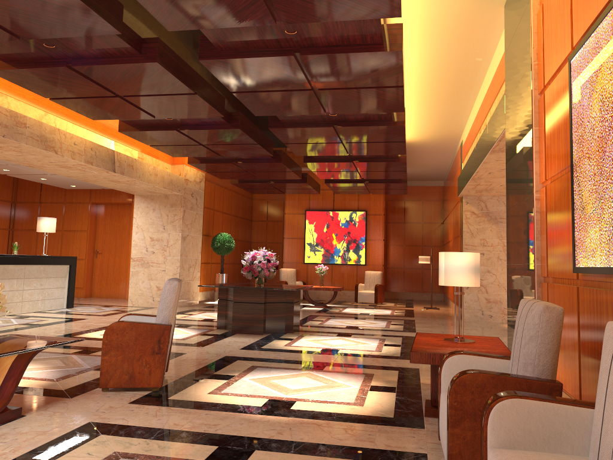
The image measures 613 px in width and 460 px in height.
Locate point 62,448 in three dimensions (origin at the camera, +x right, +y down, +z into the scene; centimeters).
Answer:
(-146, 143, 317)

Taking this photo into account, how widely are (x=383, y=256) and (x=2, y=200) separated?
37.1 ft

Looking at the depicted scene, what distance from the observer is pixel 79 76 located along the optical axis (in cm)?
634

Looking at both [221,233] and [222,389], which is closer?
[222,389]

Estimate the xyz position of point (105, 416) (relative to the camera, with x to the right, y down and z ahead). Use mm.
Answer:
(-1452, 1502, 3835)

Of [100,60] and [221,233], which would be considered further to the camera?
[221,233]

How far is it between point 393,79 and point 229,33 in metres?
1.99

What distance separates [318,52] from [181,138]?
4572mm

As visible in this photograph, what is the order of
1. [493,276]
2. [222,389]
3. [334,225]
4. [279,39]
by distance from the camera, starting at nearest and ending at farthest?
[222,389], [279,39], [493,276], [334,225]

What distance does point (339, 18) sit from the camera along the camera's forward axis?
15.2 feet

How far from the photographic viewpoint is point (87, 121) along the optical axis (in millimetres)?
9740

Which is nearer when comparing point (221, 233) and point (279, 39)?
point (279, 39)

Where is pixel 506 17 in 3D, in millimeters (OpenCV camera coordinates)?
(2269, -2178, 6030)

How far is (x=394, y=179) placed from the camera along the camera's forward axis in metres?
13.8

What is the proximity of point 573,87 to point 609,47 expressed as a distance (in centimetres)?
64

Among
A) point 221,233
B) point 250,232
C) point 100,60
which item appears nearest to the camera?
point 100,60

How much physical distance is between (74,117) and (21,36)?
4.33 m

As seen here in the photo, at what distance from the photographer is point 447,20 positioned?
6548mm

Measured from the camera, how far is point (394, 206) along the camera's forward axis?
18.9m

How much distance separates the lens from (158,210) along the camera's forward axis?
1314cm

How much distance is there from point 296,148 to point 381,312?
5.13 m

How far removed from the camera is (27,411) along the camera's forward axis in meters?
3.91

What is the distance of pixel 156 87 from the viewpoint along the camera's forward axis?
262 inches
